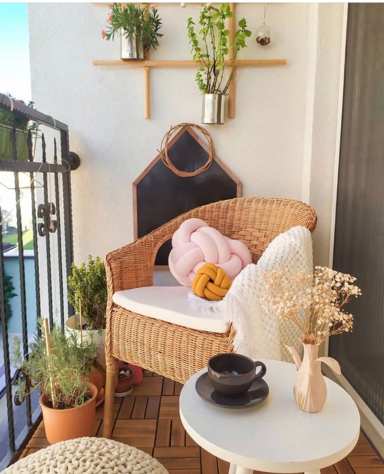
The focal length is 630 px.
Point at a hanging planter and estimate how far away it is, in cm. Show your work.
Location: (215, 57)
Edges: (213, 122), (217, 8)
Size in the image = √((217 − 213)² + (122 − 8)²) = 114 px
True size ≈ 50.9 cm
Depth = focal length × true size / size in the image = 630 × 50.9 / 114 = 281.3 cm
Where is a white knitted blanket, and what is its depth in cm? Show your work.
Location: (250, 294)
Edges: (240, 353), (294, 227)
Size in the image = √((294 − 240)² + (353 − 227)²) = 137 px
True size ≈ 45.8 cm
Depth = focal length × true size / size in the image = 630 × 45.8 / 137 = 210.6 cm
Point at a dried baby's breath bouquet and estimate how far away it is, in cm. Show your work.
Location: (312, 301)
Edges: (265, 291), (352, 316)
Size in the image = √((352 − 265)² + (316 − 291)²) = 91 px
True size ≈ 24.9 cm
Depth = focal length × true size / size in the image = 630 × 24.9 / 91 = 172.4 cm
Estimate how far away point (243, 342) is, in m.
2.049
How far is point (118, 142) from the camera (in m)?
2.949
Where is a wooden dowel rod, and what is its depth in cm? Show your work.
Location: (187, 63)
Edges: (92, 62), (286, 62)
Size in the image = 286 − 92 = 194 px
True size ≈ 88.3 cm
Depth = focal length × true size / size in the image = 630 × 88.3 / 194 = 286.7 cm
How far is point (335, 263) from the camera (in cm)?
277.4
